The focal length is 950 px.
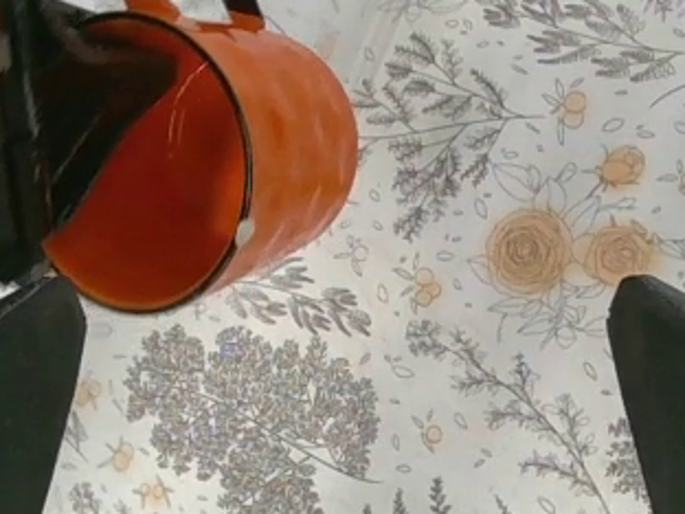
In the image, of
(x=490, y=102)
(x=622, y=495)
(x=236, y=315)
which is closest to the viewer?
(x=622, y=495)

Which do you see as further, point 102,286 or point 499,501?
point 499,501

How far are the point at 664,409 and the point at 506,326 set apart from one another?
11.95 inches

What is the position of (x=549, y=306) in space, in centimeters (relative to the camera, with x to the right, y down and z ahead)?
(9.2, 2.1, 42.2)

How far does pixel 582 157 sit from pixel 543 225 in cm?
3.6

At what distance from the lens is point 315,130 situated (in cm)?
29.6

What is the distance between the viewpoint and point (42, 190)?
10.15 inches

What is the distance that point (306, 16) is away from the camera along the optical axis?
514 millimetres

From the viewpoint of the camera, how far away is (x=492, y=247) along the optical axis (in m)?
0.439

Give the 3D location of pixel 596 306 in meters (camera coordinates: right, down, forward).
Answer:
(0.110, 0.021, 0.413)

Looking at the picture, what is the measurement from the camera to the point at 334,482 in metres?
0.457

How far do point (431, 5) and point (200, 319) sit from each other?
204 mm

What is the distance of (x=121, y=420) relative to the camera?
20.65 inches

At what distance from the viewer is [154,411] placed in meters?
0.515

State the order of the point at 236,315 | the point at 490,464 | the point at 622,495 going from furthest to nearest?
the point at 236,315 > the point at 490,464 > the point at 622,495

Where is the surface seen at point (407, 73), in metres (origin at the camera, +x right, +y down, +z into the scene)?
(0.033, -0.093, 0.477)

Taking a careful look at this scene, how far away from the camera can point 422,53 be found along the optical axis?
475mm

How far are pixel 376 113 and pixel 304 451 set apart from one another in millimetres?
171

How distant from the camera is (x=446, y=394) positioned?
1.438 feet

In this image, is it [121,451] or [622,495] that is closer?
[622,495]

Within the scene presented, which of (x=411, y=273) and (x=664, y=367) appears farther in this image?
(x=411, y=273)

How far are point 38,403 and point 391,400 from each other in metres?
0.328

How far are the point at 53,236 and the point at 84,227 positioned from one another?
1.5 cm
